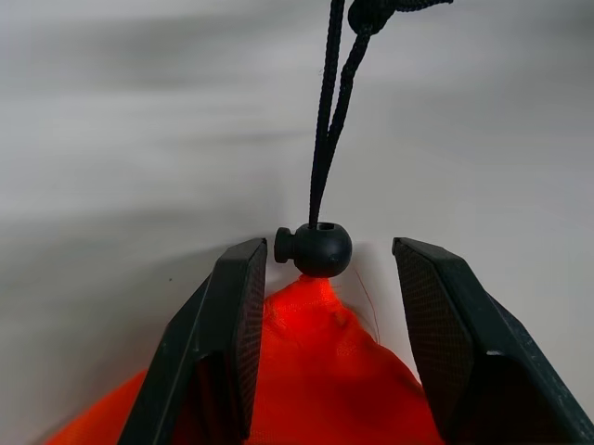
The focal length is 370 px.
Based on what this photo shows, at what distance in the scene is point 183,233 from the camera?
12.7 cm

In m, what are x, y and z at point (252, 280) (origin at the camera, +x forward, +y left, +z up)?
(0.083, 0.010, -0.013)

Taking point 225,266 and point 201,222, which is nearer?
point 225,266

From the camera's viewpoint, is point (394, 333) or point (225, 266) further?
point (394, 333)

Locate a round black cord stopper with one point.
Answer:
(320,248)

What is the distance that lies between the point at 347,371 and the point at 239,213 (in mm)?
64

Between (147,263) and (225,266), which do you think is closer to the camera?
(225,266)

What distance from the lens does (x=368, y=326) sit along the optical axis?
0.351 ft

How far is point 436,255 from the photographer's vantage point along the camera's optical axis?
80 millimetres

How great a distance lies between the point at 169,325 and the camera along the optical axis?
66 mm

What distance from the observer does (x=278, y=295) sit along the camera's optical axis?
4.43 inches

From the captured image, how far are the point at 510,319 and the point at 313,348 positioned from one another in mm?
56

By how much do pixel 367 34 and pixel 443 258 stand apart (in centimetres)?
5.2

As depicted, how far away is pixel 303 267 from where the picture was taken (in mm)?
104

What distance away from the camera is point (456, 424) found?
6.5 centimetres

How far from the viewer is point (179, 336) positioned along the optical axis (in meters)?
0.063

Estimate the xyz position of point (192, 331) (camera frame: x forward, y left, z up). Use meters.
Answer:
(0.063, 0.018, -0.019)
